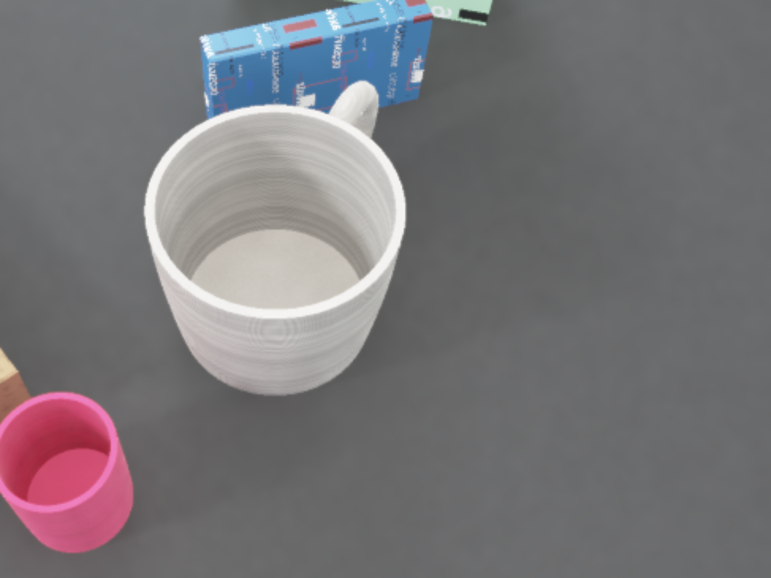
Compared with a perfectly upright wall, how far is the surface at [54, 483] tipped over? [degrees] Approximately 90°
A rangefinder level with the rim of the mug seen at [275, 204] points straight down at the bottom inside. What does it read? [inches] Approximately 2.5in
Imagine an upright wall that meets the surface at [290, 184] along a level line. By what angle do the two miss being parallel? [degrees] Approximately 5°
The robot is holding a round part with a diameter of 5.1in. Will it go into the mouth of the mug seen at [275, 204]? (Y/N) N
